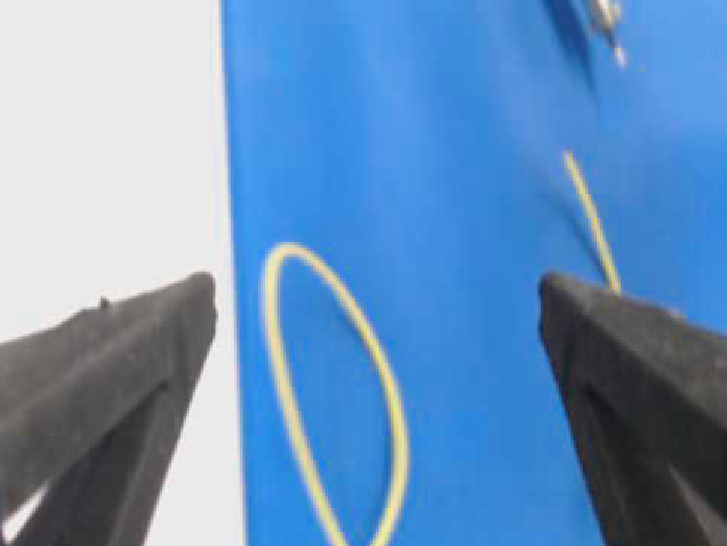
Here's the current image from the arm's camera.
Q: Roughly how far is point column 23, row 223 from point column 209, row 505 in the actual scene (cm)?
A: 12.4
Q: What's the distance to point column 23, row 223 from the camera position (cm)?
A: 34.9
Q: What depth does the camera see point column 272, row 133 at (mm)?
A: 382
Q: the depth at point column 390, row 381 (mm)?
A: 343
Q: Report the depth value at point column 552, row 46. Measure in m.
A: 0.416
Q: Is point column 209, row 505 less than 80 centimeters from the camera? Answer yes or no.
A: Yes
